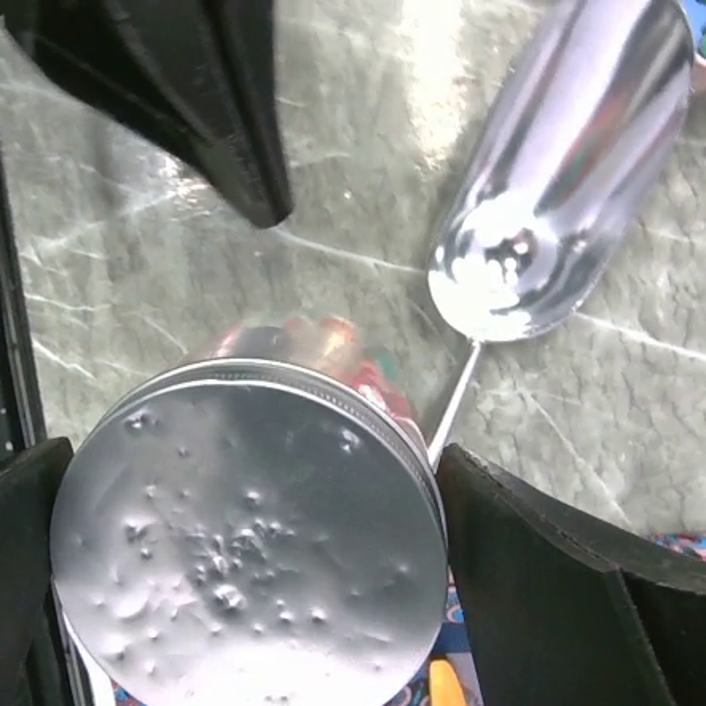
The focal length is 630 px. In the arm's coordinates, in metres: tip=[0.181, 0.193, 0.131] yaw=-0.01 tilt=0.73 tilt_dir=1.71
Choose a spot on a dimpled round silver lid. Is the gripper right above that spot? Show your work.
Dimpled round silver lid: pixel (249, 545)
Going straight down, the gripper lands at: (251, 457)
Gap right in the picture ~ 0.004 m
Gap up in the picture ~ -0.011 m
Picture right, in the arm's axes = (cos(yaw), sin(yaw)) = (cos(-0.01), sin(-0.01)) = (1.000, -0.010)
Picture up, in the arm's axes = (-sin(yaw), cos(yaw)) = (0.010, 1.000)
Move = gap right * picture right + gap up * picture up = 0.004 * (1.000, -0.010) + (-0.011) * (0.010, 1.000) = (0.004, -0.011) m
Target = tip + move = (0.181, 0.193) + (0.004, -0.011) = (0.185, 0.182) m
Length of the move = sqrt(0.004**2 + (-0.011)**2) = 0.012 m
Lined up (within 0.02 m)? 0.012 < 0.02, so yes
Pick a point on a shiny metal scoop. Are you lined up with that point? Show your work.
Shiny metal scoop: pixel (588, 112)
Going straight down, the gripper lands at: (251, 457)
Gap right in the picture ~ 0.091 m
Gap up in the picture ~ 0.092 m
Picture right, in the arm's axes = (cos(yaw), sin(yaw)) = (cos(-0.01), sin(-0.01)) = (1.000, -0.010)
Picture up, in the arm's axes = (-sin(yaw), cos(yaw)) = (0.010, 1.000)
Move = gap right * picture right + gap up * picture up = 0.091 * (1.000, -0.010) + 0.092 * (0.010, 1.000) = (0.092, 0.091) m
Target = tip + move = (0.181, 0.193) + (0.092, 0.091) = (0.273, 0.284) m
Length of the move = sqrt(0.092**2 + 0.091**2) = 0.129 m
Lined up (within 0.02 m)? 0.129 >= 0.02, so no
